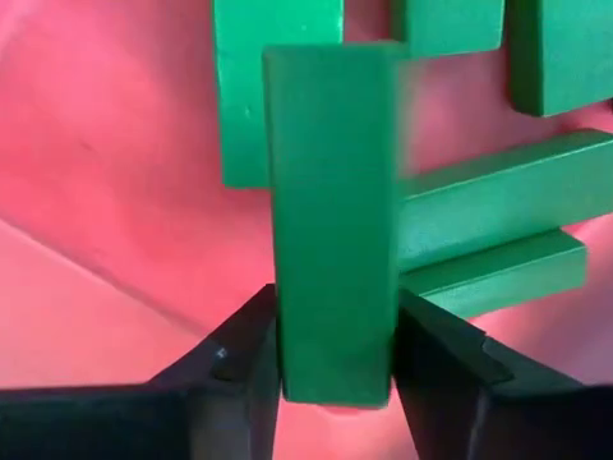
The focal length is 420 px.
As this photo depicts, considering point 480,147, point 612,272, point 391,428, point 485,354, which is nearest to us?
point 485,354

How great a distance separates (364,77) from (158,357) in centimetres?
12.1

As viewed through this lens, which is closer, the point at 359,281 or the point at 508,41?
the point at 359,281

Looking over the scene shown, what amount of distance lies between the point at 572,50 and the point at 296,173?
0.274 feet

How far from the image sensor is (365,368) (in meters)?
0.088

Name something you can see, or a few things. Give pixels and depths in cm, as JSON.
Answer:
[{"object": "green block", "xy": [328, 217], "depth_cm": 7.9}, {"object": "tray", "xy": [450, 122], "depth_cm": 12.1}]

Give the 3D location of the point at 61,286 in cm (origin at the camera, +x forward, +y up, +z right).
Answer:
(13.0, -1.8, -7.7)

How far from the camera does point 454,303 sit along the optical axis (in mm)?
123

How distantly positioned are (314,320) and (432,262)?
5.5 centimetres

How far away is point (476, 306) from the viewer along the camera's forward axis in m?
0.126

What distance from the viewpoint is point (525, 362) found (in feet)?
0.220

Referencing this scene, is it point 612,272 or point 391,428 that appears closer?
point 612,272

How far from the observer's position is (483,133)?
0.124 metres

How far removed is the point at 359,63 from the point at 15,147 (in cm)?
9.7

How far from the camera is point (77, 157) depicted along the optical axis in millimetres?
114

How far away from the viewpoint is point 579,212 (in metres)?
0.126

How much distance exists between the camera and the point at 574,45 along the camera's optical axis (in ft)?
0.345

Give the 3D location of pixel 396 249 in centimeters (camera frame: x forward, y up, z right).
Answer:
(8.2, -0.4, 1.8)
